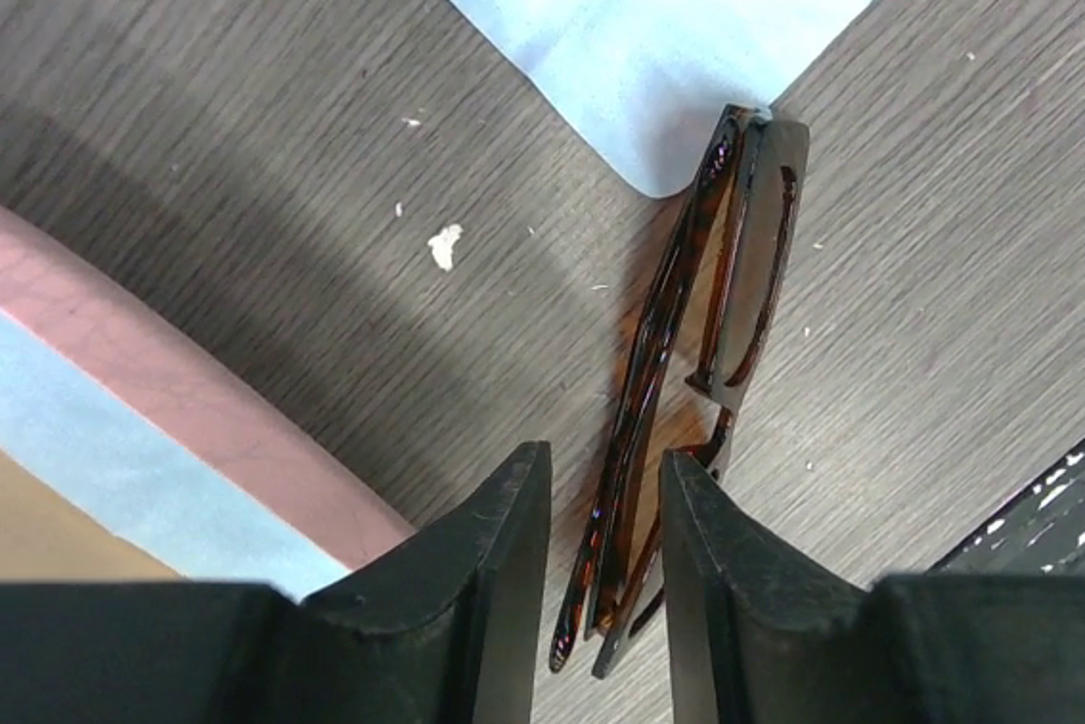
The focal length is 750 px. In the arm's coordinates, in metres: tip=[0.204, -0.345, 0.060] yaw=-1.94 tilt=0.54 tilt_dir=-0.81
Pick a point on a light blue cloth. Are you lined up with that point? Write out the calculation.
Light blue cloth: pixel (647, 20)
Where the gripper would land: (560, 374)
Error right in the image ~ 0.019 m
Error up in the image ~ 0.081 m
Image right, in the arm's axes = (cos(yaw), sin(yaw)) = (cos(-1.94), sin(-1.94)) = (-0.361, -0.933)
Image up, in the arm's axes = (-sin(yaw), cos(yaw)) = (0.933, -0.361)
Move = error right * image right + error up * image up = 0.019 * (-0.361, -0.933) + 0.081 * (0.933, -0.361) = (0.069, -0.047) m
Goal = tip + move = (0.204, -0.345) + (0.069, -0.047) = (0.273, -0.392) m
Length of the move = sqrt(0.069**2 + (-0.047)**2) = 0.083 m
Lined up (within 0.02 m)? 0.083 >= 0.02, so no
